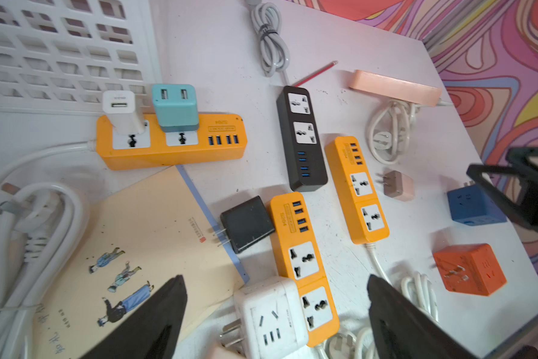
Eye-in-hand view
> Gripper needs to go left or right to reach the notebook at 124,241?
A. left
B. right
A
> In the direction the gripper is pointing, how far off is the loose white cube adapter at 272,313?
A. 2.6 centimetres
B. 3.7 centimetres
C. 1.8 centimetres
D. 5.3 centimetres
D
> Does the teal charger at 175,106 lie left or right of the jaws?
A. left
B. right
A
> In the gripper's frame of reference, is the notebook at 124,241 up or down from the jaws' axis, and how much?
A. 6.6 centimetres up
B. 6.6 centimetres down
B
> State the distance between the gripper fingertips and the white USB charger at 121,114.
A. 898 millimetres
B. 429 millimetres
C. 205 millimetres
C
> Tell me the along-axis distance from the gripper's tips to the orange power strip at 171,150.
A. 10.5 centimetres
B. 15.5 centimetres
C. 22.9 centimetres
B
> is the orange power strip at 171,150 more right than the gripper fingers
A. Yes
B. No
B
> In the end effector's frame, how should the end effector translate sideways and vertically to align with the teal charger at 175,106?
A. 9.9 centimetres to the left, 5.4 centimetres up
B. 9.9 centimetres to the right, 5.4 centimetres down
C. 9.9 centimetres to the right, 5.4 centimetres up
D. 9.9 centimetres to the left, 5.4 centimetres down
A
